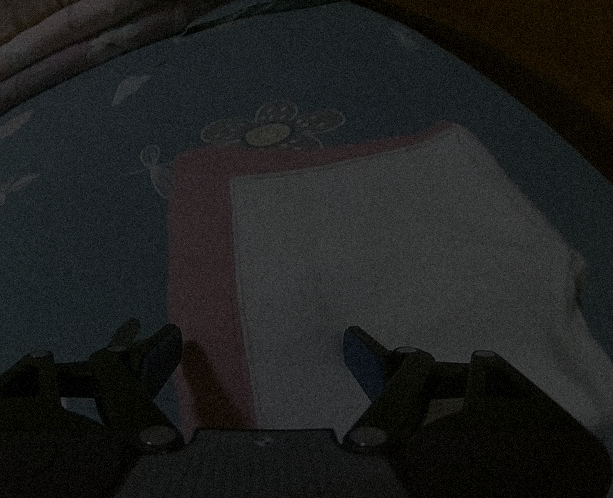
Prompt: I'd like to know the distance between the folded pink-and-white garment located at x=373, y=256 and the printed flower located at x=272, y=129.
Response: 0.251 m

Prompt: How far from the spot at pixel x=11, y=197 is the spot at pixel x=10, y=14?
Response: 2.298 m

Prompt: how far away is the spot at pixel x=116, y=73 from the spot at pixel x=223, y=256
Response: 0.719 m

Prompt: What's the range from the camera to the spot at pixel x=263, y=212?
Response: 0.173 m

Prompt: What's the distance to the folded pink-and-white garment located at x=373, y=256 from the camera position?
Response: 0.152 m

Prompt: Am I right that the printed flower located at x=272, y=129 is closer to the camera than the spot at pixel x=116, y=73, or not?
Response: yep

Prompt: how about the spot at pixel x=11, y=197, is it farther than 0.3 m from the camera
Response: yep

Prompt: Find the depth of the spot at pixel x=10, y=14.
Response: 1.330 m

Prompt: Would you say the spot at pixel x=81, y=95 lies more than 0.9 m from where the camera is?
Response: nope

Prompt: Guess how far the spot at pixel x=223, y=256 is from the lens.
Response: 0.157 m

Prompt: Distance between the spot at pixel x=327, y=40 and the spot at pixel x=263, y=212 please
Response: 0.496 m

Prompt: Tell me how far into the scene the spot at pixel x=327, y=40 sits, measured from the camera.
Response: 0.534 m

